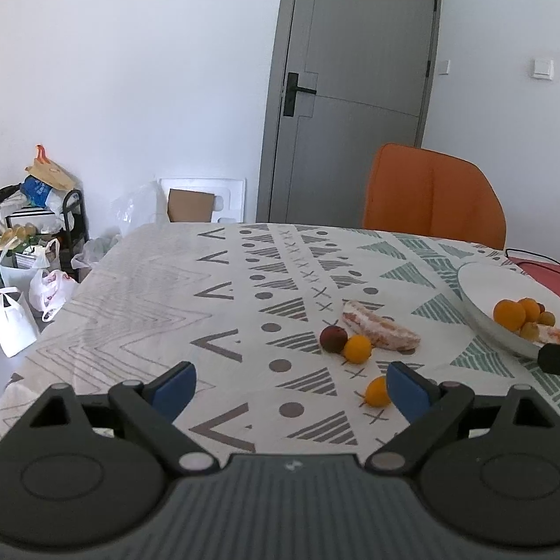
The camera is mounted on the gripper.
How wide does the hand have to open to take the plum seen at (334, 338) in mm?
24 millimeters
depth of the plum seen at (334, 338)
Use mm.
285 millimeters
